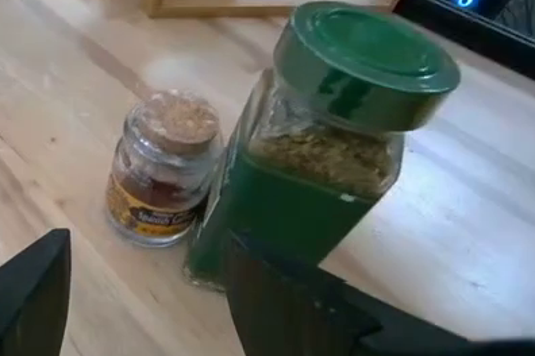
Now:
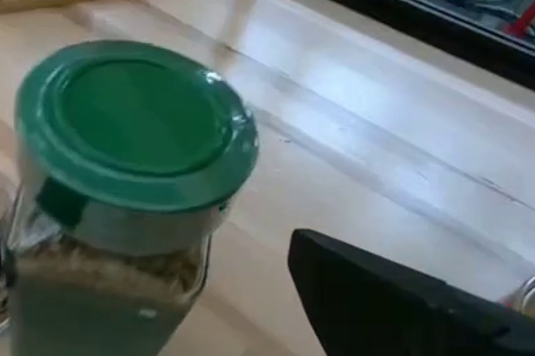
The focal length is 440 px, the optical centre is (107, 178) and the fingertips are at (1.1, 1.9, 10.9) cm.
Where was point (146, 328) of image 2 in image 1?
[341, 212]
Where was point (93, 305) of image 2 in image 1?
[306, 188]
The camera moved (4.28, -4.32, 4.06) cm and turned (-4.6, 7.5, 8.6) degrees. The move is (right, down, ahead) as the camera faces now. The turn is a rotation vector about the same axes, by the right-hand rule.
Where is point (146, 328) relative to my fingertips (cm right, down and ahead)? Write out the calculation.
In image 1: (341, 212)
Lens distortion: small
With the camera's turn undone = (341, 212) rotated by (4.6, -7.5, -8.6) degrees = (271, 147)
Disparity in y = 147 - 328 = -181 px
Pixels from centre = 147 - 178 = -31 px
Depth = (focal length * move down - pixels from centre * move ahead) / disparity = (440 * (-4.32) - (-31) * 4.06) / (-181) = (-1900.8 - (-125.86)) / (-181) = -1774.94 / (-181) = 9.8 cm
Right of the camera = (x - centre x) * depth / focal length = (146 - 107) * 9.8 / 440 = 0.9 cm
Down from the camera = (y - centre y) * depth / focal length = (328 - 178) * 9.8 / 440 = 3.3 cm
Offset = (right, down, depth) - fingertips = (0.9, 3.3, 9.8) - (1.1, 1.9, 10.9) = (-0.2, 1.4, -1.1) cm
Between the fingers? yes
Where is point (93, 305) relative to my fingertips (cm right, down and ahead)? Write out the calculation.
In image 1: (306, 188)
Lens distortion: small
With the camera's turn undone = (306, 188) rotated by (4.6, -7.5, -8.6) degrees = (238, 129)
Disparity in y = 129 - 305 = -176 px
Pixels from centre = 129 - 178 = -49 px
Depth = (focal length * move down - pixels from centre * move ahead) / disparity = (440 * (-4.32) - (-49) * 4.06) / (-176) = (-1900.8 - (-198.94)) / (-176) = -1701.86 / (-176) = 9.7 cm
Right of the camera = (x - centre x) * depth / focal length = (93 - 107) * 9.7 / 440 = -0.3 cm
Down from the camera = (y - centre y) * depth / focal length = (305 - 178) * 9.7 / 440 = 2.8 cm
Offset = (right, down, depth) - fingertips = (-0.3, 2.8, 9.7) - (1.1, 1.9, 10.9) = (-1.4, 0.9, -1.2) cm
Between the fingers? yes
